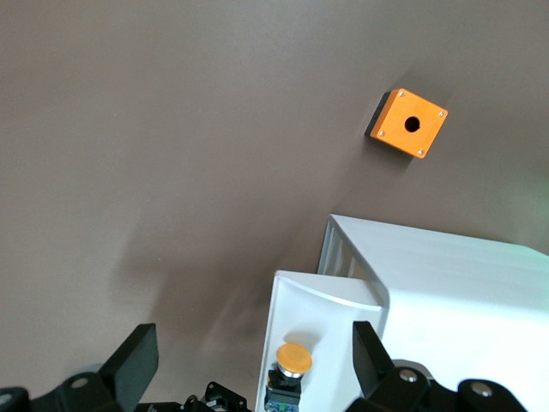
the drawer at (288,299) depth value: 0.325 meters
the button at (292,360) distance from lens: 0.321 meters
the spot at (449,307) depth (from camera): 0.288 meters
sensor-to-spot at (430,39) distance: 0.484 meters
